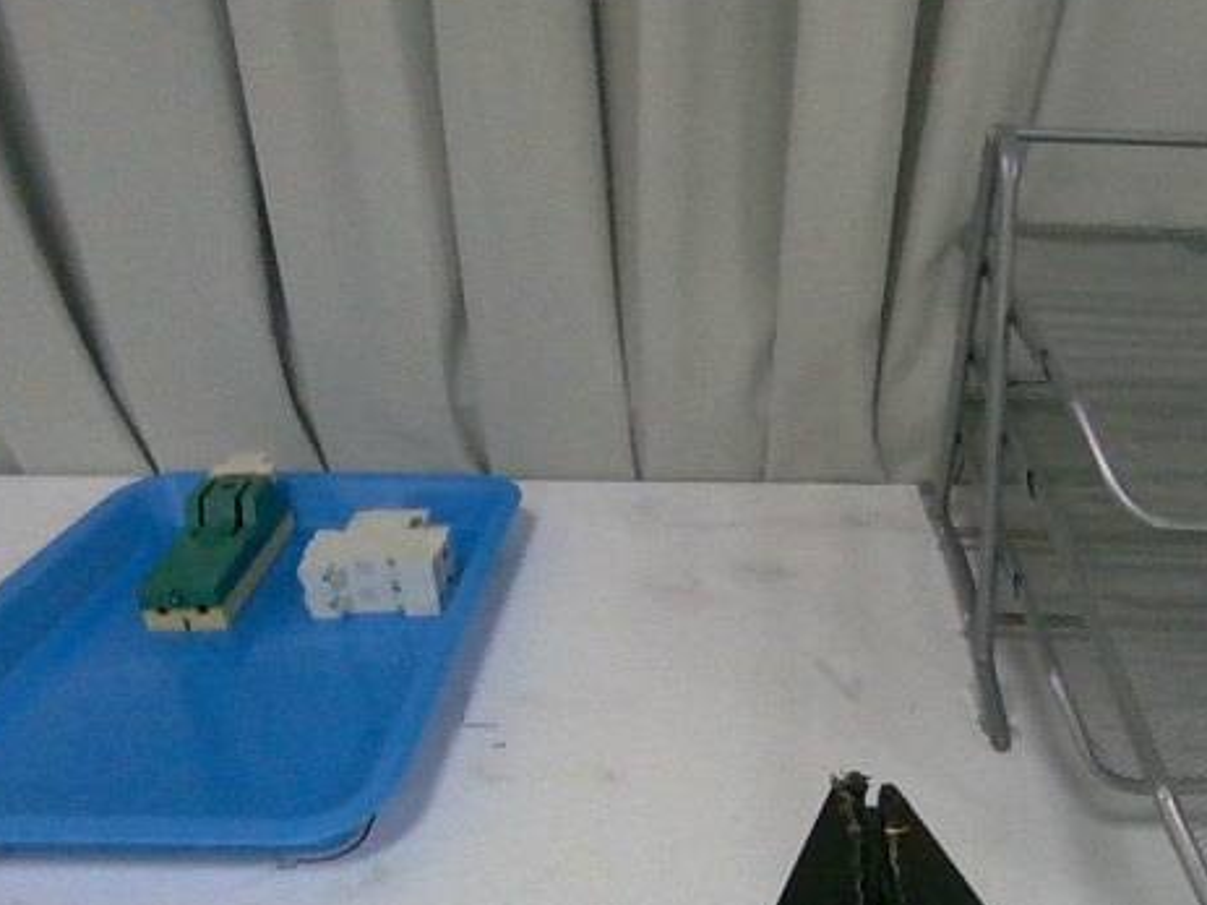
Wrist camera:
Determine the physical width of the white terminal block at (387, 562). Round it. Tell me briefly. -> I'd estimate 8 cm.
Give me the direct distance from the blue tray at (87, 728) to the white terminal block at (387, 562). Round it. Tell me briefly. -> roughly 17 cm
